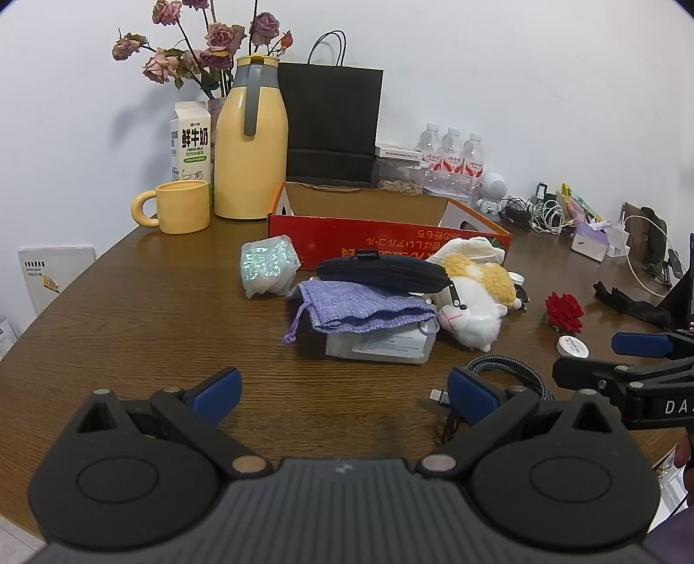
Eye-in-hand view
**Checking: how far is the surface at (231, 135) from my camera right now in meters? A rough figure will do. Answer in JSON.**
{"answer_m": 0.49}

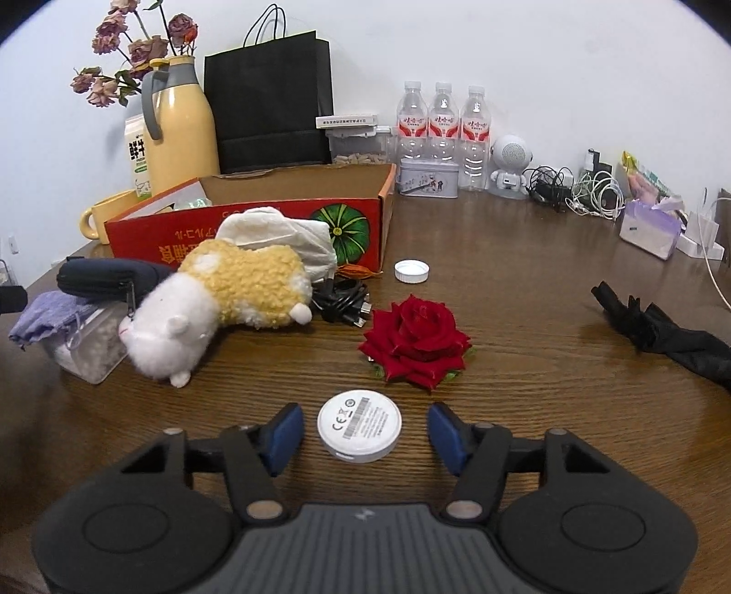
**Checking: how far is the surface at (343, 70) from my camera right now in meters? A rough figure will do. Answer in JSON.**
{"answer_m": 0.55}

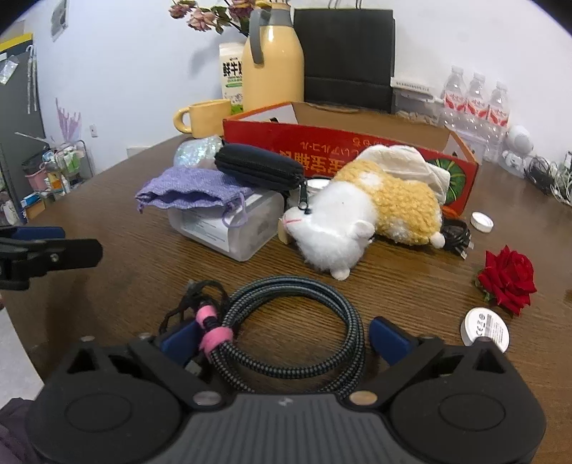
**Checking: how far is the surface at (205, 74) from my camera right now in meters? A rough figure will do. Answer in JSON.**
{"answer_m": 0.74}

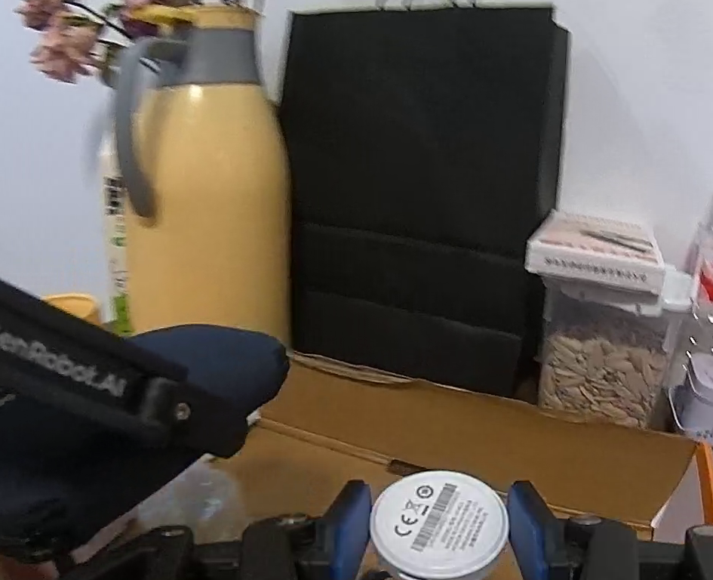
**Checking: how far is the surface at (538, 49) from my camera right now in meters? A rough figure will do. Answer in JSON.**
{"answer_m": 0.37}

